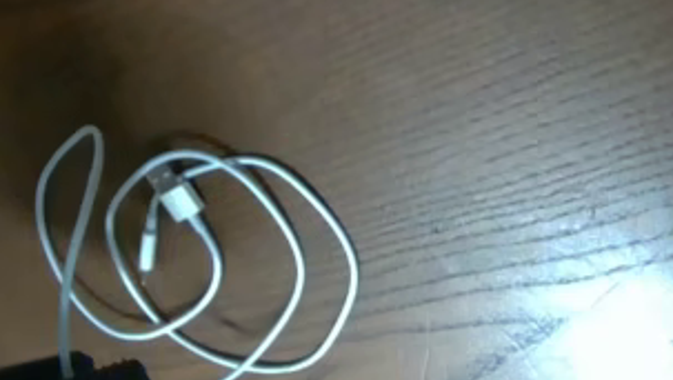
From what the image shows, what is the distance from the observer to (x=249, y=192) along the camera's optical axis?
31.1 cm

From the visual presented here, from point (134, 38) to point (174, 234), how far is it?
3.34 inches

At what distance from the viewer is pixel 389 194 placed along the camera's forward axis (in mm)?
288

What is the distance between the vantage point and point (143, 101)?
0.31 meters

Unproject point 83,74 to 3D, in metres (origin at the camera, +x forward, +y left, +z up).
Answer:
(0.320, 0.102, 0.047)

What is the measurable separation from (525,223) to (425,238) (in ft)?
0.14

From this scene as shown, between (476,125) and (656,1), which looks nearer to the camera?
(656,1)

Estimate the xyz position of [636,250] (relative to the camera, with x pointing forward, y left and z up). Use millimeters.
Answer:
(258, -113, -23)

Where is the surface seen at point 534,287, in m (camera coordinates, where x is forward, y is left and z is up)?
(0.279, -0.079, -0.039)

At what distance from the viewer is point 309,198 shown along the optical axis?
30.0 cm

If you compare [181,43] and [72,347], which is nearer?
[181,43]

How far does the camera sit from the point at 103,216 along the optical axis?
0.34m

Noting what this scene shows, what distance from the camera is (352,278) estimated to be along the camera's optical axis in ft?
1.01

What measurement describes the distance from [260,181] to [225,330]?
7.9 cm

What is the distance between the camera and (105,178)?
335 millimetres

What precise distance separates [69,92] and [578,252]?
0.22m

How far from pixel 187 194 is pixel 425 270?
10.5 cm

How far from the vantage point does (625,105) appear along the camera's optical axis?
242 mm

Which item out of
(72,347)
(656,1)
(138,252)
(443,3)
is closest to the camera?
(656,1)

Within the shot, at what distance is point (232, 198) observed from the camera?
1.034 ft

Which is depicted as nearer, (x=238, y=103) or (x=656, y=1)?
(x=656, y=1)

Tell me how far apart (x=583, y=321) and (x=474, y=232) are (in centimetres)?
5.7

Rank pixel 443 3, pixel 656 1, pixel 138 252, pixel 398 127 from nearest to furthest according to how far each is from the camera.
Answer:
pixel 656 1 < pixel 443 3 < pixel 398 127 < pixel 138 252
